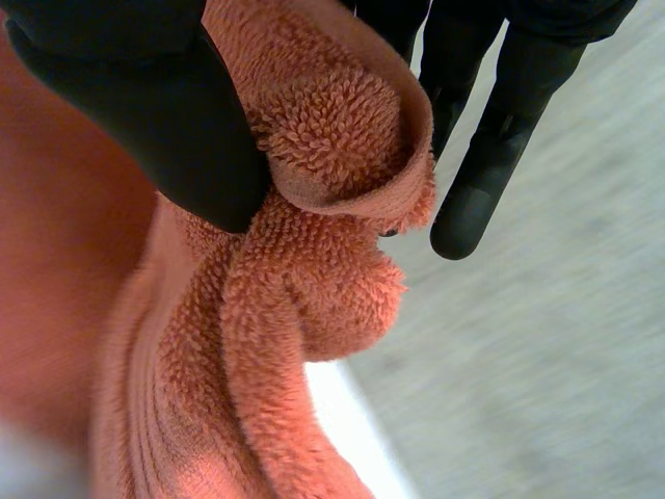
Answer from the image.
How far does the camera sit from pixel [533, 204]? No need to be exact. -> approx. 542 millimeters
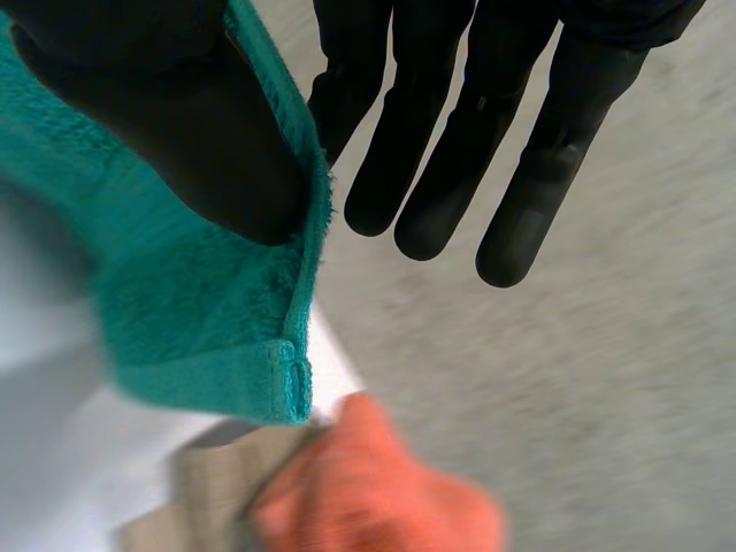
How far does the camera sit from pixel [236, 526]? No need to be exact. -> approx. 295 millimeters
